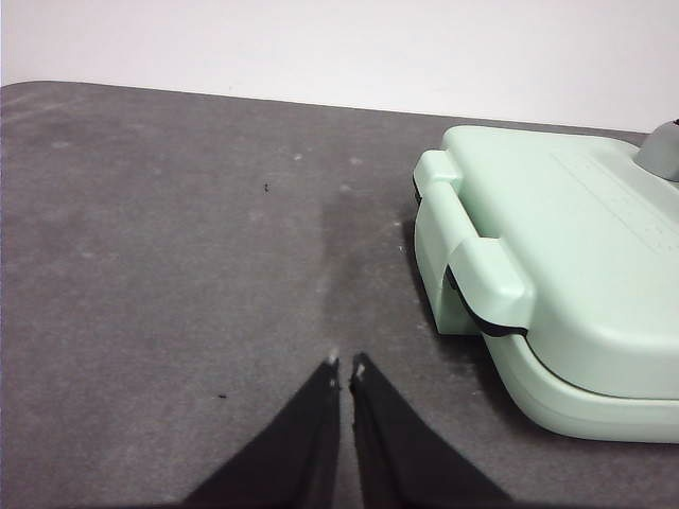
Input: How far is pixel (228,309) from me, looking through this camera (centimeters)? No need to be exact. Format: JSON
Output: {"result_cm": 31}
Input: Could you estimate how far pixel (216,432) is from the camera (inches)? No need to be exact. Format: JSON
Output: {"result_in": 9}
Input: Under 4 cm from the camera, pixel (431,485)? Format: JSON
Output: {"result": false}
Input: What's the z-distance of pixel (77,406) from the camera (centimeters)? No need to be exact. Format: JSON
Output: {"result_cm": 24}
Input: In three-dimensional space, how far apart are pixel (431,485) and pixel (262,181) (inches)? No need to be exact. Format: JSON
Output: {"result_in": 16}
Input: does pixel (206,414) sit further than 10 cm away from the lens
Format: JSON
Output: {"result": true}
